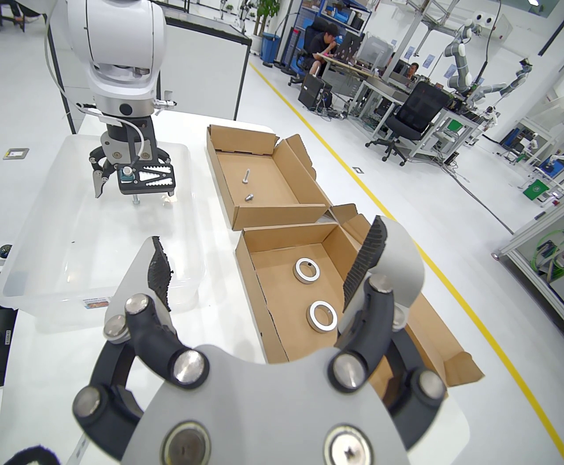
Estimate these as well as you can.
* **distant one of the long bolt at (246, 178), point (126, 126):** long bolt at (246, 178)
* **distant one of point (285, 100), point (97, 129):** point (285, 100)
* **distant one of point (486, 205), point (229, 267):** point (486, 205)
* **distant one of point (438, 53), point (298, 254):** point (438, 53)
* **point (438, 53) distance from point (298, 254) (m):** 5.387
* **Euclidean distance the long bolt at (246, 178) to point (97, 129) (m):** 0.395
